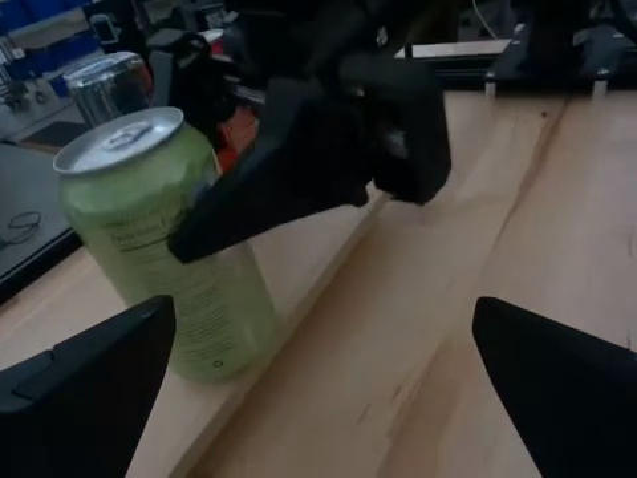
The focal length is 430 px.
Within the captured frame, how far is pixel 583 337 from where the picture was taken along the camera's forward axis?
0.084 metres

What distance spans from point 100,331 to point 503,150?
420 millimetres

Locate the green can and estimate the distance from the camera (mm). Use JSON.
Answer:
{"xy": [161, 239], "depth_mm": 162}

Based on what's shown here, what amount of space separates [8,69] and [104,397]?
5051mm

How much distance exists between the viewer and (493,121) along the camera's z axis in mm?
473

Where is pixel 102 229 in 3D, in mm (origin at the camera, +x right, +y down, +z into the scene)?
(-80, -4, 153)

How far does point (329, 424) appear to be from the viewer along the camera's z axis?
9.43 inches

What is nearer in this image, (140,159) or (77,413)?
(77,413)

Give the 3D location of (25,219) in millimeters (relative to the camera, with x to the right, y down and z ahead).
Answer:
(-1786, -118, 2491)

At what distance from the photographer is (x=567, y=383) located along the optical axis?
79 millimetres

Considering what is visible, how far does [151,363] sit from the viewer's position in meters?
0.090

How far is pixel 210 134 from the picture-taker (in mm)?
237

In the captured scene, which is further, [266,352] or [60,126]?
[60,126]

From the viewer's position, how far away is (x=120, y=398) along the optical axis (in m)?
0.077

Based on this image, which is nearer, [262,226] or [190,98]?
[262,226]

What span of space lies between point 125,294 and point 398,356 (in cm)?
16.5

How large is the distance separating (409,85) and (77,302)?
0.919ft

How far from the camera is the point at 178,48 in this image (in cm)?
21.5
